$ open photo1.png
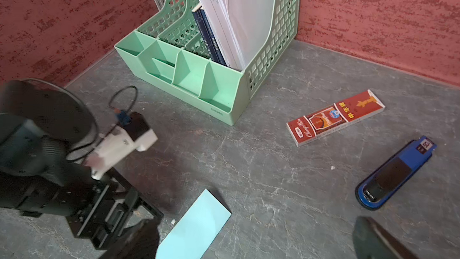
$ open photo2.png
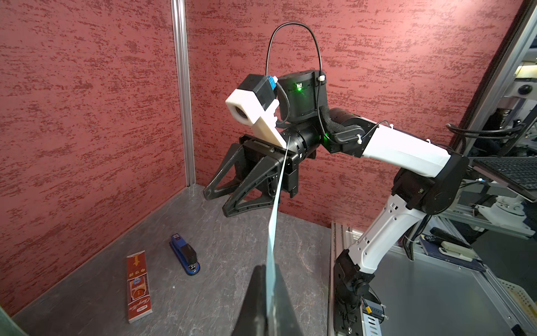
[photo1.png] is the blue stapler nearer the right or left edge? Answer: right
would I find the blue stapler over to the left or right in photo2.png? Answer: left
